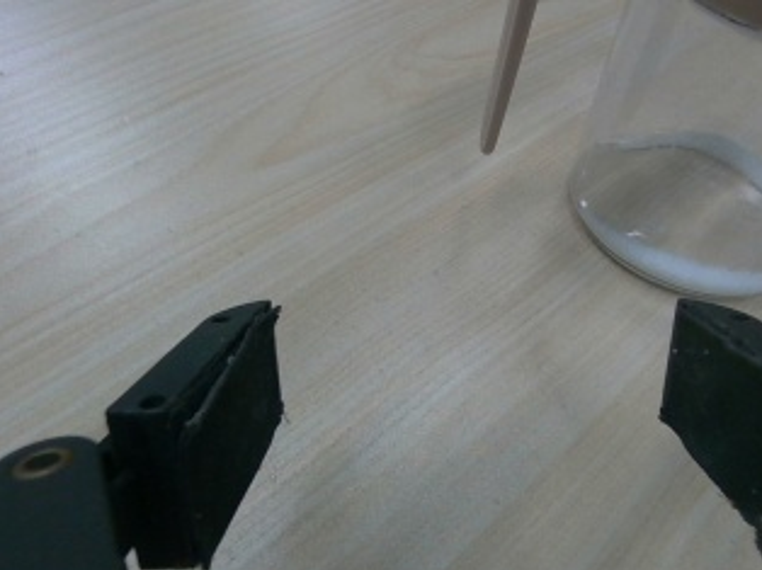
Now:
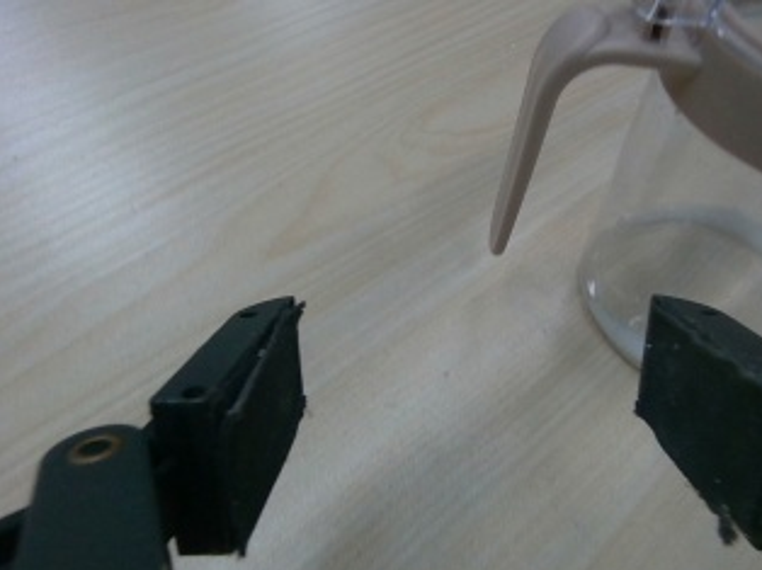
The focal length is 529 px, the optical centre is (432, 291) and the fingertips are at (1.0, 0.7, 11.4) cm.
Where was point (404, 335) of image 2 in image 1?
[395, 237]
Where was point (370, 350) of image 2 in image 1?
[362, 248]
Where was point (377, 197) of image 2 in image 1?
[369, 113]
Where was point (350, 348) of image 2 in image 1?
[344, 246]
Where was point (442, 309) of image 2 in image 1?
[435, 213]
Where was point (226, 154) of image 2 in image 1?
[217, 72]
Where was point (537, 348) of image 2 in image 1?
[527, 249]
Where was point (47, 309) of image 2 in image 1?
[35, 212]
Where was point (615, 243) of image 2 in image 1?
[604, 161]
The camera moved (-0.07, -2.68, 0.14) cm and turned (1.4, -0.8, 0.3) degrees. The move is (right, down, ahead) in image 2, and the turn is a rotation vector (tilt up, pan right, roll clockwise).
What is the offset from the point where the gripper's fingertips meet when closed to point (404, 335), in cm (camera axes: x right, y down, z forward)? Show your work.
Same point in image 1: (395, 237)
Lens distortion: small
Corrected for the turn = (395, 237) rotated by (-1.4, 0.8, -0.3) degrees = (402, 250)
Disparity in y = 250 - 335 = -85 px
Pixels from centre = 250 - 291 = -41 px
Depth = (focal length · move down - pixels from centre · move ahead) / disparity = (529 · (-2.68) - (-41) · 0.14) / (-85) = (-1417.72 - (-5.74)) / (-85) = -1411.98 / (-85) = 16.6 cm
Right of the camera = (x - centre x) · depth / focal length = (404 - 432) · 16.6 / 529 = -0.9 cm
Down from the camera = (y - centre y) · depth / focal length = (335 - 291) · 16.6 / 529 = 1.4 cm
Offset = (right, down, depth) - fingertips = (-0.9, 1.4, 16.6) - (1.0, 0.7, 11.4) = (-1.9, 0.7, 5.2) cm
Between the fingers? no
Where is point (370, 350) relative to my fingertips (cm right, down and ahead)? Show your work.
Same point in image 1: (362, 248)
Lens distortion: small
Corrected for the turn = (362, 248) rotated by (-1.4, 0.8, -0.3) degrees = (369, 261)
Disparity in y = 261 - 350 = -89 px
Pixels from centre = 261 - 291 = -30 px
Depth = (focal length · move down - pixels from centre · move ahead) / disparity = (529 · (-2.68) - (-30) · 0.14) / (-89) = (-1417.72 - (-4.2)) / (-89) = -1413.52 / (-89) = 15.9 cm
Right of the camera = (x - centre x) · depth / focal length = (370 - 432) · 15.9 / 529 = -1.9 cm
Down from the camera = (y - centre y) · depth / focal length = (350 - 291) · 15.9 / 529 = 1.8 cm
Offset = (right, down, depth) - fingertips = (-1.9, 1.8, 15.9) - (1.0, 0.7, 11.4) = (-2.9, 1.1, 4.5) cm
Between the fingers? no
